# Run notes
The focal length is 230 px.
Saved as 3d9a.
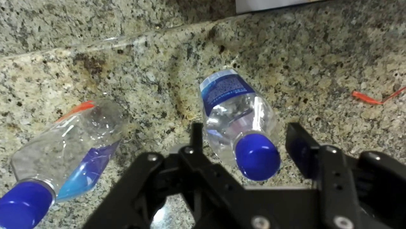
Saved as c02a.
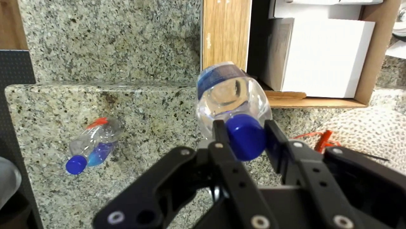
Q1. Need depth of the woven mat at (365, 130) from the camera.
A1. 59.3 cm

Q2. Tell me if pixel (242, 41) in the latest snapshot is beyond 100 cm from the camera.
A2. no

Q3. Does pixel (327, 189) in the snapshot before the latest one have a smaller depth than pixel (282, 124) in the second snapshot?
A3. yes

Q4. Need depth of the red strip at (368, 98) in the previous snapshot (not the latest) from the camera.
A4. 35.1 cm

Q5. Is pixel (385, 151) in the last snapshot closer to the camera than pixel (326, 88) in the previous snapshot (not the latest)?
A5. no

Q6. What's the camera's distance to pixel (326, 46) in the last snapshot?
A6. 41.4 cm

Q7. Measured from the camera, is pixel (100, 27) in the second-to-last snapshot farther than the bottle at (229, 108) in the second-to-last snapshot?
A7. yes

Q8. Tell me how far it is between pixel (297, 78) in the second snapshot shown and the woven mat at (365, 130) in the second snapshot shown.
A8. 30.0 cm

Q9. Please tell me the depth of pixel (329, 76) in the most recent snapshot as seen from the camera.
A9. 43.4 cm

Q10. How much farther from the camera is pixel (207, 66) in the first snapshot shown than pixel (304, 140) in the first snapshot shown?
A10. 17.3 cm

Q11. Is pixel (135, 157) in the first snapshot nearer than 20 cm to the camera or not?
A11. no

